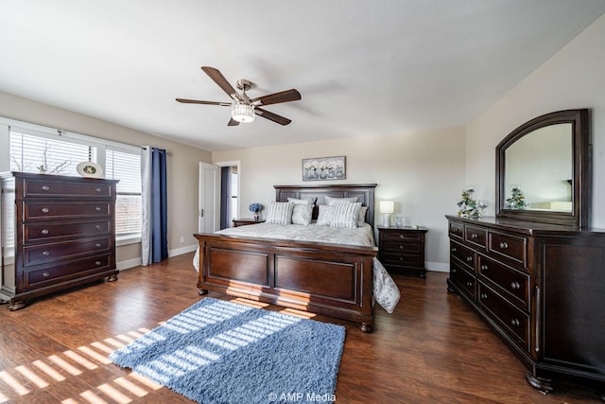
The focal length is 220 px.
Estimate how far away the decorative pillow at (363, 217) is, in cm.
380.3
